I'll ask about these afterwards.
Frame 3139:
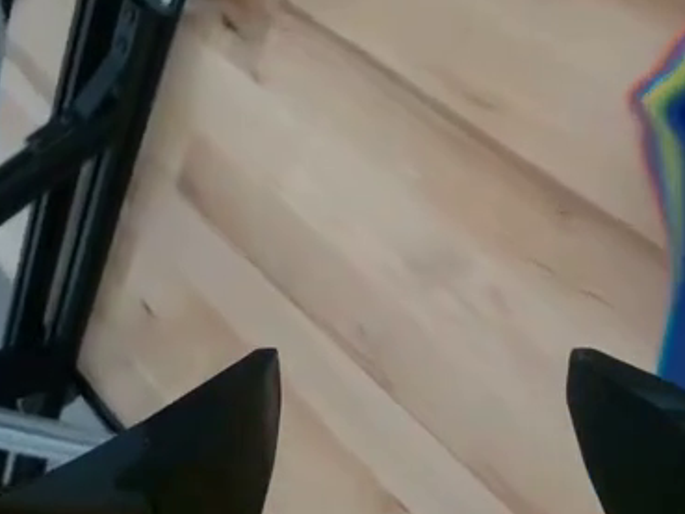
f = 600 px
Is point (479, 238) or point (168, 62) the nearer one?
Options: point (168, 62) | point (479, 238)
point (479, 238)
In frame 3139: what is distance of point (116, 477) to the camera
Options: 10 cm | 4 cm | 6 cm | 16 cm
6 cm
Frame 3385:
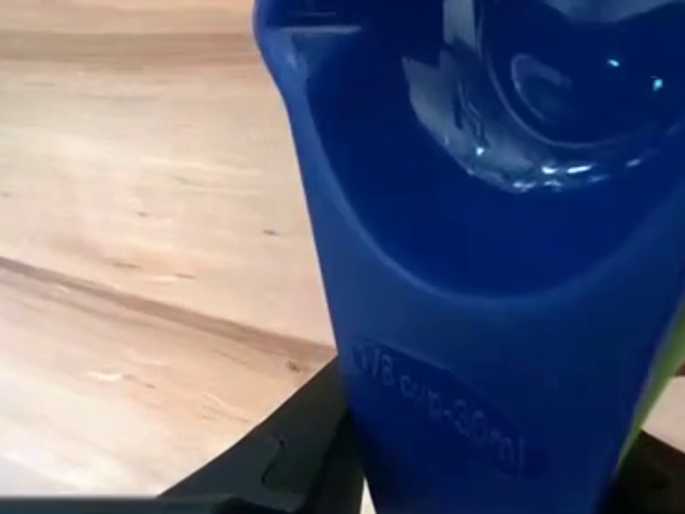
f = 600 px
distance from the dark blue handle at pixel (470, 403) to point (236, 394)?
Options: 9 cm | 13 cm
13 cm
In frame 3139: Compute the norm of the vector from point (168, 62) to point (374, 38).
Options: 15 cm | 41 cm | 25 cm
15 cm
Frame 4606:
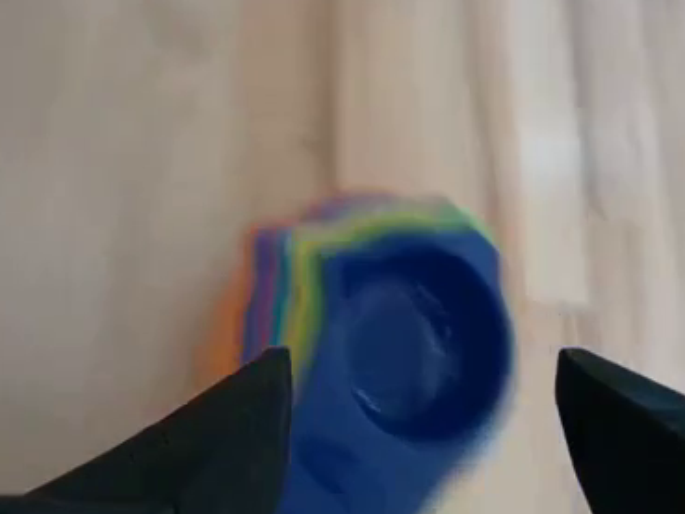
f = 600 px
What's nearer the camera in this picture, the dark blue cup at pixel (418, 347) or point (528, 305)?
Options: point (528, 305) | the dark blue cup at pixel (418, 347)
the dark blue cup at pixel (418, 347)
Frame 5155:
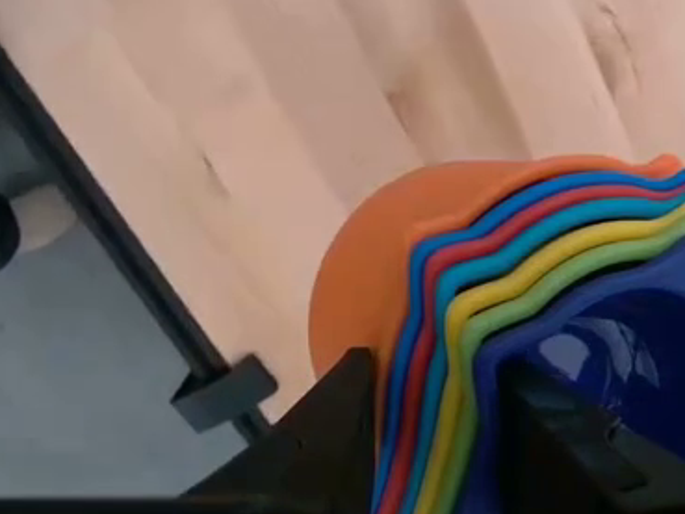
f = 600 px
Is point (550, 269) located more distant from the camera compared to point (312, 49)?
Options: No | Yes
No
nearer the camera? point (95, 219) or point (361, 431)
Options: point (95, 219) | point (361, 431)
point (361, 431)
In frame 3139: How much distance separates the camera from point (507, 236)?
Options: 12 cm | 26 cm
26 cm
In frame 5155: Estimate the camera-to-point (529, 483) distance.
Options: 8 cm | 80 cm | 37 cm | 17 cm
8 cm
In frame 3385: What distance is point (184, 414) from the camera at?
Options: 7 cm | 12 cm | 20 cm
20 cm
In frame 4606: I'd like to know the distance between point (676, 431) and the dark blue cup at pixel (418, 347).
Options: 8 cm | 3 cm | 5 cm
8 cm
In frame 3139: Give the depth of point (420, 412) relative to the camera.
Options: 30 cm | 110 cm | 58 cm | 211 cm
30 cm
